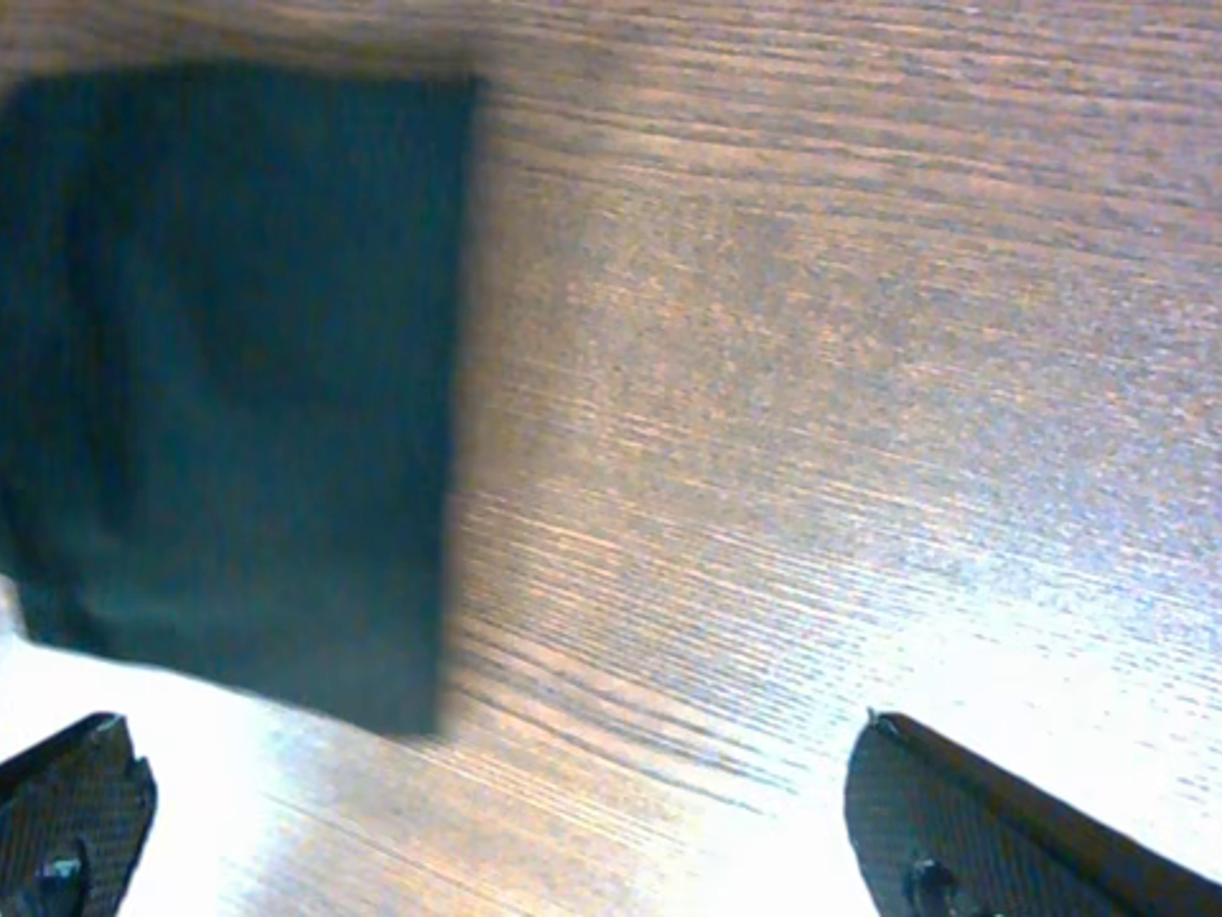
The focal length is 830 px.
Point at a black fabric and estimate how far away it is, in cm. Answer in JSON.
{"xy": [98, 332], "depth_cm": 29.6}
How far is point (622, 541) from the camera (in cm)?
24.2
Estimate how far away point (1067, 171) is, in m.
0.187
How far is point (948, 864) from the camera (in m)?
0.076
